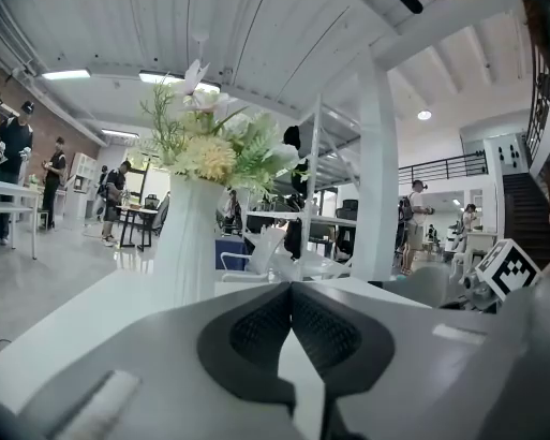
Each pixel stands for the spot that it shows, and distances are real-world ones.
As the crow flies, point [269, 119] to point [296, 354] is 42.3 cm.
Measured from the camera, point [296, 354] is 27.4 cm away.
Measured point to point, point [337, 281] and point [288, 129] are 128.9 cm apart.
The estimated distance from point [373, 93] to point [343, 283] is 154.0 cm.
The distance from the camera to point [269, 119] comes out to 21.2 cm.
The camera sees point [343, 283] at a depth of 54.7 cm.
Of point [373, 93] and point [337, 281], the one in front from the camera's view is point [337, 281].
Measured from the camera, point [288, 129] is 130.9 cm away.
